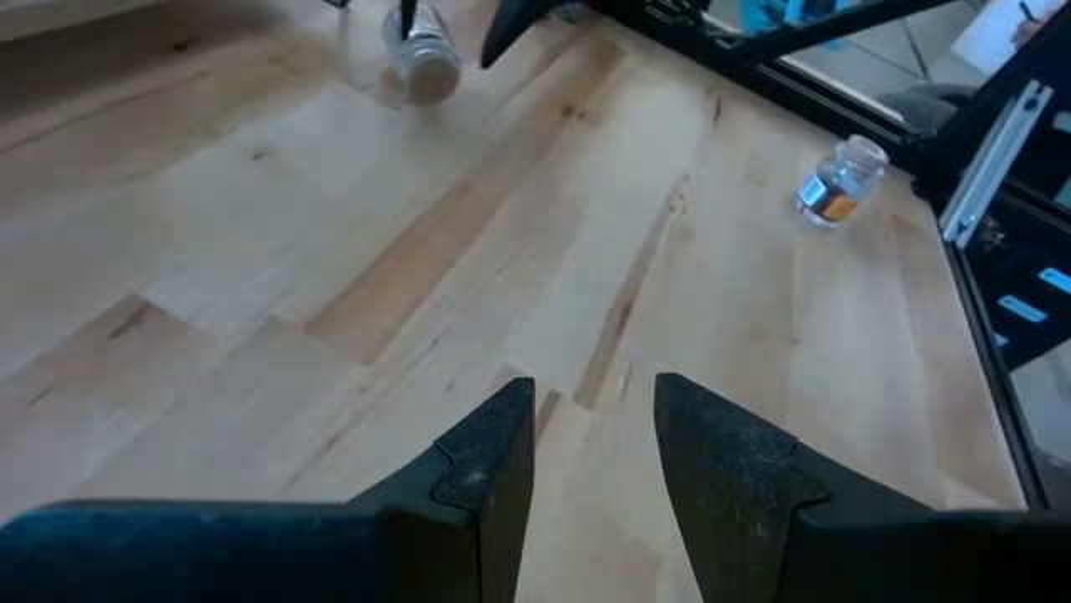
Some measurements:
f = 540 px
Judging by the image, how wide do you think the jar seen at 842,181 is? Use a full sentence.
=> Width-wise, the jar seen at 842,181 comes in at 4.3 cm.
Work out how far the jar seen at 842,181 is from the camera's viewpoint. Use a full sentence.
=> The depth of the jar seen at 842,181 is 38.6 cm.
